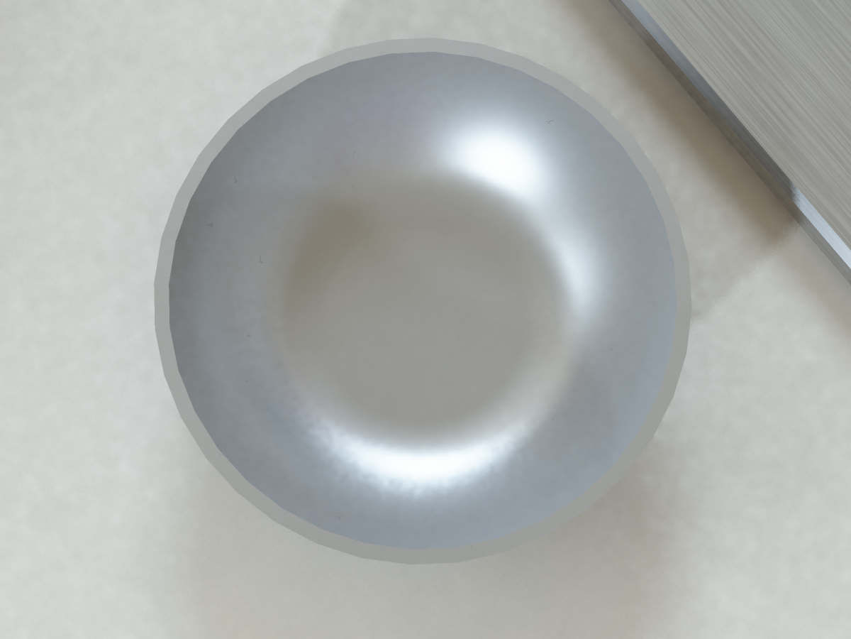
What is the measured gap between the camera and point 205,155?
1.561 feet

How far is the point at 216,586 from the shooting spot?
1.605ft

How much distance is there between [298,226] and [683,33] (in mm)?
92

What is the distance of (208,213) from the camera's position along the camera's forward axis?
481 millimetres

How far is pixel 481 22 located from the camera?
1.685ft

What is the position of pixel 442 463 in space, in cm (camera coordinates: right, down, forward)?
(0.3, 3.0, 48.9)

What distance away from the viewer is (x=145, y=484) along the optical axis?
0.494 meters

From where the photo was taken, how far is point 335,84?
484mm

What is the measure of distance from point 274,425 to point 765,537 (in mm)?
105

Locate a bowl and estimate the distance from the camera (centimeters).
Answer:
[422, 301], 49.7 centimeters

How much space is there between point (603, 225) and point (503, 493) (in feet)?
0.197

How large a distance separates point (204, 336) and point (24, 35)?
0.085 meters

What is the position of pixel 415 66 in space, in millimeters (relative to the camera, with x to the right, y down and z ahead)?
(-2, -52, 484)

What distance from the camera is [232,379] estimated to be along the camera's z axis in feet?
1.584

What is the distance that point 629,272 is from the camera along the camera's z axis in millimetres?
485
